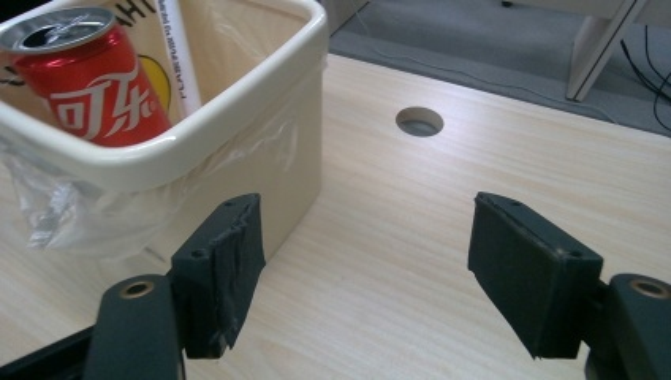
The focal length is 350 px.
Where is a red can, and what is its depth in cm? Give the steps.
Position in the image: (73, 57)
Opposite edges: (47, 99), (134, 55)
Size in the image = √((134 - 47)² + (99 - 55)²) = 97 px
Real size ≈ 4.9 cm
Depth = focal length · real size / size in the image = 350 · 4.9 / 97 = 17.7 cm
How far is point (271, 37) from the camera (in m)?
0.238
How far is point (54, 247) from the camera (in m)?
0.179
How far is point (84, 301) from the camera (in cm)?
24.4
